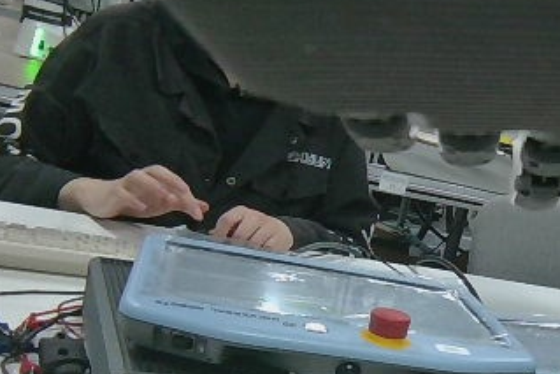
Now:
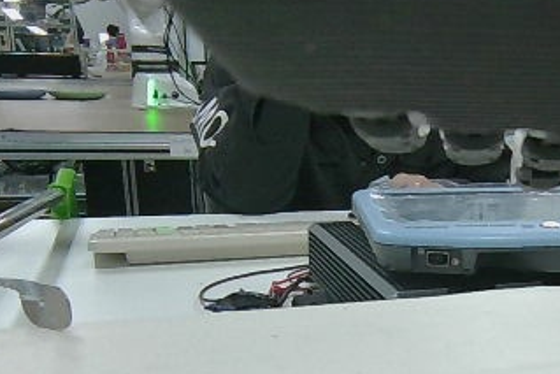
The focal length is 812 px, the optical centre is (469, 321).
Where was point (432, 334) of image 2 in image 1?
out of view
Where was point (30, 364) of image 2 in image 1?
out of view
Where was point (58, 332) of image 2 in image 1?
out of view
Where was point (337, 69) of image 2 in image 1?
on the gripper
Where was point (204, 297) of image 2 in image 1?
out of view
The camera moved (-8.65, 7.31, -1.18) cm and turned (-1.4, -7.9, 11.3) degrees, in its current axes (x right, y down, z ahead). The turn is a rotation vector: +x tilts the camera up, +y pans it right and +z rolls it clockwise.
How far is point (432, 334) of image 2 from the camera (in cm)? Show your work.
In image 1: out of view, so can't triangulate
Depth ≈ 40.4 cm
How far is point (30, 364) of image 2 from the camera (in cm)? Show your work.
In image 1: out of view, so can't triangulate
Depth ≈ 34.8 cm
